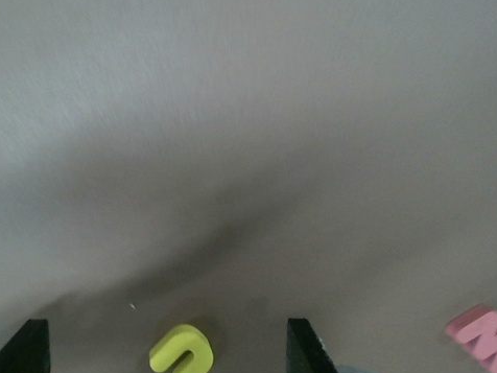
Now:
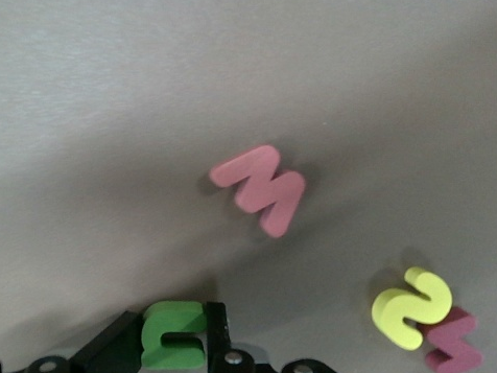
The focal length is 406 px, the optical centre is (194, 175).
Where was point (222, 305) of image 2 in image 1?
on the gripper
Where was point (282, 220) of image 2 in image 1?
out of view
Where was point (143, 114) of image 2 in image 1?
[404, 294]
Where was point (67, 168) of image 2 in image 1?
[352, 338]
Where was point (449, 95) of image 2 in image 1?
out of view
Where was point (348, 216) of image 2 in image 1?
out of view
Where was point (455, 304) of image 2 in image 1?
out of view
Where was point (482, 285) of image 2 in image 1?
out of view
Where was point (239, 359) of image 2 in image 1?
on the gripper
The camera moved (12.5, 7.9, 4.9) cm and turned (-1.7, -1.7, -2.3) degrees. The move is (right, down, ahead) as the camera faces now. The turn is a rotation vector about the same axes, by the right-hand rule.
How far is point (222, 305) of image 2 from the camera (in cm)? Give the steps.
In image 1: it moves with the camera, so can't triangulate
Depth by eye ≈ 15.9 cm
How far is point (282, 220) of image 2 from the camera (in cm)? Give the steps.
In image 1: out of view, so can't triangulate
Depth by eye ≈ 15.2 cm
